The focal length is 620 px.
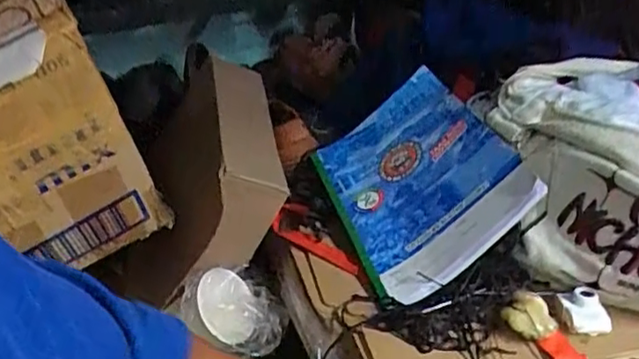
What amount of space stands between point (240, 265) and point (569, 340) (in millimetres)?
304

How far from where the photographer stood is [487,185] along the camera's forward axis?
52.0 cm

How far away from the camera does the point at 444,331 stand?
48.0 cm

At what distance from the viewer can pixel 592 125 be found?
48.7 centimetres

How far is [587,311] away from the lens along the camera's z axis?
1.577 feet

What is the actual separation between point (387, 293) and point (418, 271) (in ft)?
0.103

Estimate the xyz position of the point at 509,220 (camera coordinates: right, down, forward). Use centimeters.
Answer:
(15.2, 3.3, 49.8)

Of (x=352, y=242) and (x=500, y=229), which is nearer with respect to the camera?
(x=500, y=229)

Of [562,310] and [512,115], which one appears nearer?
[562,310]

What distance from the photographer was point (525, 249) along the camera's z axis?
1.648ft

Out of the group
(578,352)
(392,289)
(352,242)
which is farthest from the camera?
(352,242)

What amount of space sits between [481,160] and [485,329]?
0.149 meters

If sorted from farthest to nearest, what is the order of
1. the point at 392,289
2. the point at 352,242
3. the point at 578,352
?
the point at 352,242, the point at 392,289, the point at 578,352

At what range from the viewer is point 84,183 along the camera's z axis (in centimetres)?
48.7

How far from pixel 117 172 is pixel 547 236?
35.2cm

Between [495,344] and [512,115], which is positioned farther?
[512,115]

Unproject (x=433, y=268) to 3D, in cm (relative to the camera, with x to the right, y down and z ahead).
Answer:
(9.3, 7.3, 50.8)

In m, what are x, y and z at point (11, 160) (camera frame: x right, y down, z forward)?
(-0.221, -0.014, 0.444)

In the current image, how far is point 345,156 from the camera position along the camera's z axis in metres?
0.679

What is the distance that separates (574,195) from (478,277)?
0.100m

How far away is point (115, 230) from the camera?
0.527 metres

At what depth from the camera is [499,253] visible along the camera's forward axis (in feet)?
1.651

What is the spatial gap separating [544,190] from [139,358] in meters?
0.334
